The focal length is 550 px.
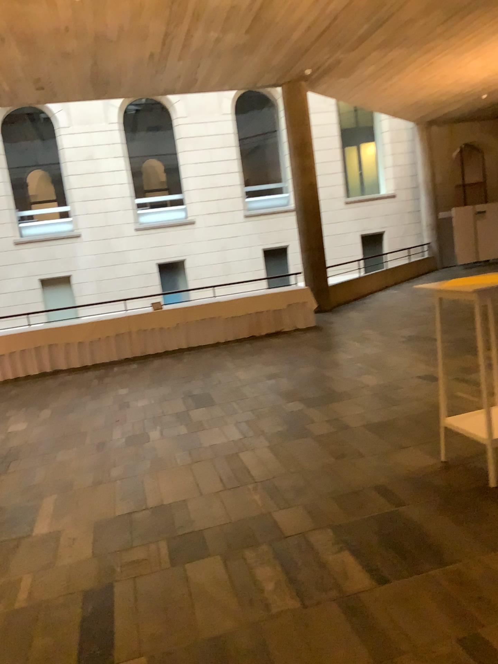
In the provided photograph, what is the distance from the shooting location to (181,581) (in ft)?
8.74

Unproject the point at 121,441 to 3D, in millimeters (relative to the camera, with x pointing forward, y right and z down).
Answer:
(4871, -1113, 1028)

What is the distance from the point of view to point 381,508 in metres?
3.09

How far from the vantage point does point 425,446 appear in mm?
3844

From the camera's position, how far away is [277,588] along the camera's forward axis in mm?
2506

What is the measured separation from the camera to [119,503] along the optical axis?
362 cm

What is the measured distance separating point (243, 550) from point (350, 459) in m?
1.22

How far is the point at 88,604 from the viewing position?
2.59 m

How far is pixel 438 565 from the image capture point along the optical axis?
2508 millimetres

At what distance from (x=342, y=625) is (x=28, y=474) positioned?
9.86 feet

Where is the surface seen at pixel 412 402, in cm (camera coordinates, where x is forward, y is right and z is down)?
(474, 142, 67)

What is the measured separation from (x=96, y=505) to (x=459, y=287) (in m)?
2.68

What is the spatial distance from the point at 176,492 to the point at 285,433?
3.85ft

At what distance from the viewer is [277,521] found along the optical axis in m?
3.11

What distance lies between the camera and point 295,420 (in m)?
4.77

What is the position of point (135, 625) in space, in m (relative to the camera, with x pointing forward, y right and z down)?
(2.40, -0.49, 1.31)
